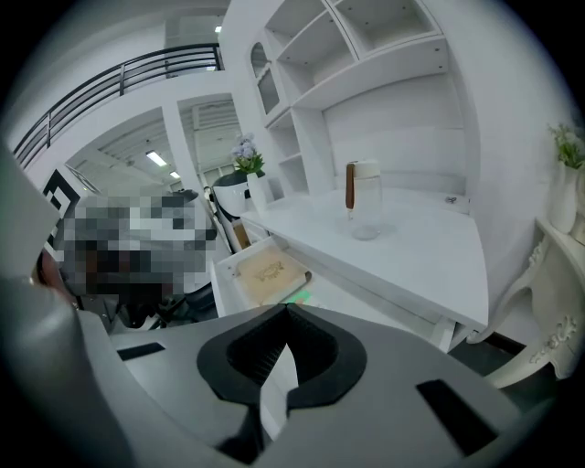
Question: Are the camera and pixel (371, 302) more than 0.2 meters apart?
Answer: Yep.

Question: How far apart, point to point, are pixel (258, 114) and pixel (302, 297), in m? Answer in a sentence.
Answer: Measured in 3D, the distance from pixel (258, 114) to pixel (302, 297) is 1.686 meters.

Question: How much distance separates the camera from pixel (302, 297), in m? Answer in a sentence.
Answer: The distance between the lens and pixel (302, 297) is 0.322 meters.

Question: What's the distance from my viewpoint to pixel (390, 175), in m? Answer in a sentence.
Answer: The photo places pixel (390, 175) at a depth of 0.565 meters.

